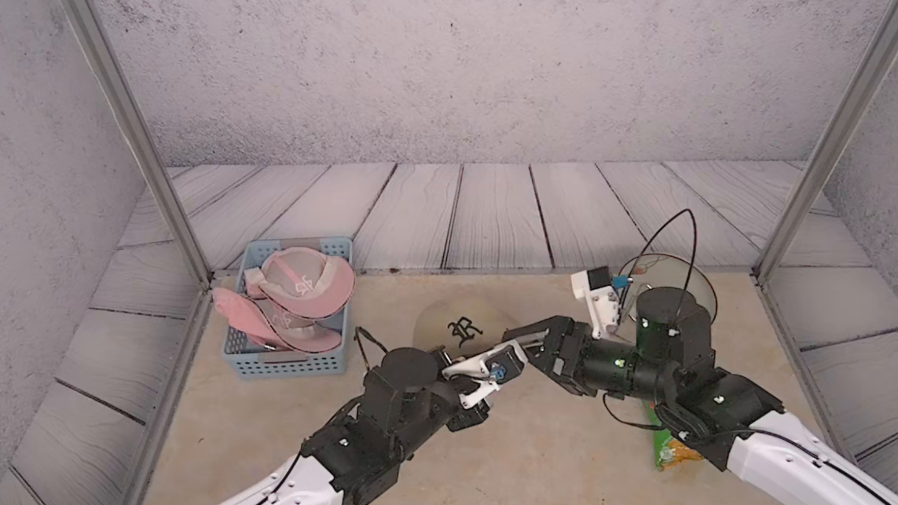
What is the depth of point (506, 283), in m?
1.222
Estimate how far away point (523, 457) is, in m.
0.967
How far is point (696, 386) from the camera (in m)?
0.593
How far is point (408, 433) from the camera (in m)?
0.620
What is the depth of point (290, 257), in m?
1.167
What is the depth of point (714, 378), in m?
0.603
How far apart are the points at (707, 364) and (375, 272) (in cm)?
81.1
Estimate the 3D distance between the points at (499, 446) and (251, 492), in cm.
53.8
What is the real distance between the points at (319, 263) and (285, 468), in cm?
66.8
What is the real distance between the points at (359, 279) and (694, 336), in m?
0.819
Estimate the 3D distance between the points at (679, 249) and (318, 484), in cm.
96.2
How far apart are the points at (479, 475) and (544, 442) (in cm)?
12.3
